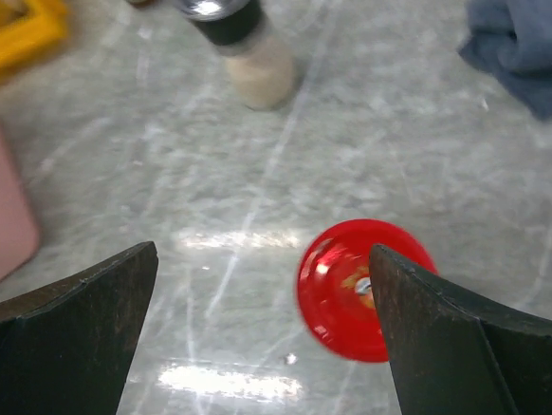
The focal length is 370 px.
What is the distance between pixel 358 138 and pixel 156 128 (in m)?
0.21

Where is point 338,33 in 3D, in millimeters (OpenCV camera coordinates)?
(60, -169, 362)

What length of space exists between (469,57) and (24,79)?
19.93 inches

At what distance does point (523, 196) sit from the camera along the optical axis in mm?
286

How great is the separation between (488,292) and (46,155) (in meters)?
0.47

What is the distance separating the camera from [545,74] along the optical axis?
0.27 m

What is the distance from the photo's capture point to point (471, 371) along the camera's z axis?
7.1cm

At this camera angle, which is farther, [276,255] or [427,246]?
[276,255]

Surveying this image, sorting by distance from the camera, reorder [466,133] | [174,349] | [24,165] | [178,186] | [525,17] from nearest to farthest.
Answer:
[525,17] → [466,133] → [174,349] → [178,186] → [24,165]

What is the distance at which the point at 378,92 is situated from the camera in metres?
0.34

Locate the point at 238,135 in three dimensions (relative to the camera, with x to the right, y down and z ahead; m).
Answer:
(-0.037, -0.070, 0.363)

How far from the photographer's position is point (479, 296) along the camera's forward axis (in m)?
0.09

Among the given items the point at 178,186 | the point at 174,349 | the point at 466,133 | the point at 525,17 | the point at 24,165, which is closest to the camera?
the point at 525,17

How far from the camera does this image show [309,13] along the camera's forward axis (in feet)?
1.23

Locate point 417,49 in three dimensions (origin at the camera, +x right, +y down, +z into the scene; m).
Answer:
(0.129, -0.143, 0.336)

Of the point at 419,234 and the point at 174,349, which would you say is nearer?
the point at 419,234

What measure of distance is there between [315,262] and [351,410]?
0.17 metres

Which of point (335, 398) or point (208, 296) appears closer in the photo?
point (335, 398)

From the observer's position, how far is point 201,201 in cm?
35.7

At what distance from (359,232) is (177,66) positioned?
316 mm

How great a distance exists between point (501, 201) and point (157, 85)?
35.0cm

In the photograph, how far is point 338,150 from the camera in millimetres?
333

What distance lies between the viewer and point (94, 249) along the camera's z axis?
377 mm
